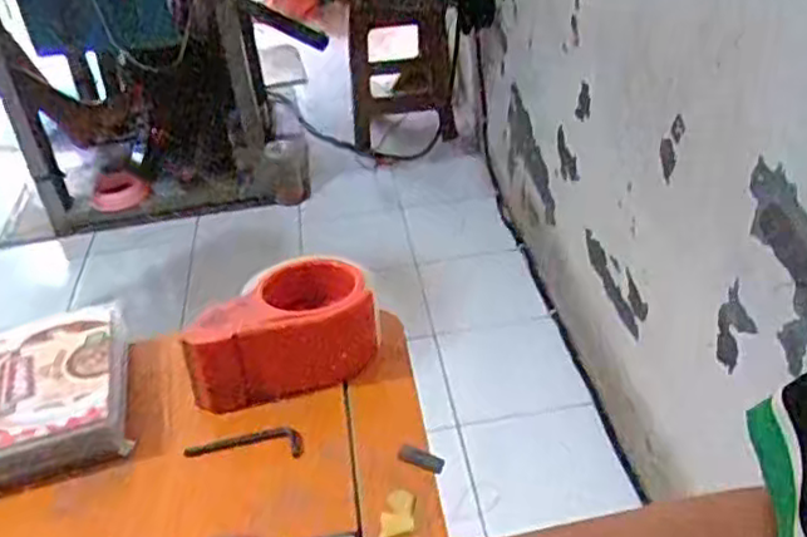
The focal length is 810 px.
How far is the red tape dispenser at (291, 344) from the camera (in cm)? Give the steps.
Edges: (184, 357), (378, 307)
Physical size: about 14.7 cm
Size in pixels = sqrt((378 - 184)^2 + (357 - 307)^2) = 200 px
Distance from the camera = focal length * physical size / size in pixels = 810 * 14.7 / 200 = 59.5 cm
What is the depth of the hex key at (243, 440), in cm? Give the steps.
Edges: (183, 449), (304, 449)
Physical size: about 8.0 cm
Size in pixels = 304 - 183 = 121 px
Distance from the camera = focal length * physical size / size in pixels = 810 * 8.0 / 121 = 53.6 cm
